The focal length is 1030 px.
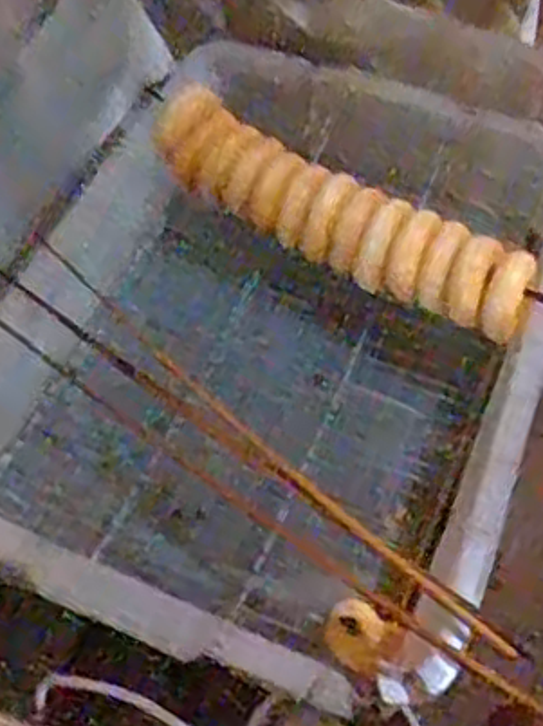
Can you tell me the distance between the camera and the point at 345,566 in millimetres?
835

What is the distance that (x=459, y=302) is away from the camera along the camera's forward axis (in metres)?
0.989

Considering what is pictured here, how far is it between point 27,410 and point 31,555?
0.515 feet

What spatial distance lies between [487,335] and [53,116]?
48.9cm

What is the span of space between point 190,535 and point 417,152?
578mm

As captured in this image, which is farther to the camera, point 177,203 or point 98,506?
point 177,203

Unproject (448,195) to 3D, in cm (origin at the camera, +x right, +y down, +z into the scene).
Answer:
(22.0, -20.7, 126.8)

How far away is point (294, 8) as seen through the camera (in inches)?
46.20

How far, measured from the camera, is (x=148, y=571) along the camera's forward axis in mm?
919

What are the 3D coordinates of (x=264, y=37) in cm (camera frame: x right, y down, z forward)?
(-0.8, -38.7, 121.8)

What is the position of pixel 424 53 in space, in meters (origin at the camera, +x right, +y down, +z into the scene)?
(0.172, -0.346, 1.142)

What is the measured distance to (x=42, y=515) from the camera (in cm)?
91.5

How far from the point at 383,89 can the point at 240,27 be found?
190 mm

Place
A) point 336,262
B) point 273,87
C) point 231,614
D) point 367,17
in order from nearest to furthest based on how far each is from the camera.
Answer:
point 231,614, point 336,262, point 367,17, point 273,87

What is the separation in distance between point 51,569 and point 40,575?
12 mm

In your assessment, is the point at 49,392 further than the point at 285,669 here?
Yes

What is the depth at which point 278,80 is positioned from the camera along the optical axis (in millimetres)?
1247

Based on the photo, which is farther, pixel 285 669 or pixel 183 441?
pixel 183 441

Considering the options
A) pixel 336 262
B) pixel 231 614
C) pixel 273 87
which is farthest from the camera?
pixel 273 87

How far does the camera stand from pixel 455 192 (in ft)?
4.126

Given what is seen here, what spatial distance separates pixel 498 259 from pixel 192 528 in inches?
14.98

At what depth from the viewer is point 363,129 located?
123.7 centimetres

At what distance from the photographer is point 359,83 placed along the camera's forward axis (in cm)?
119.5
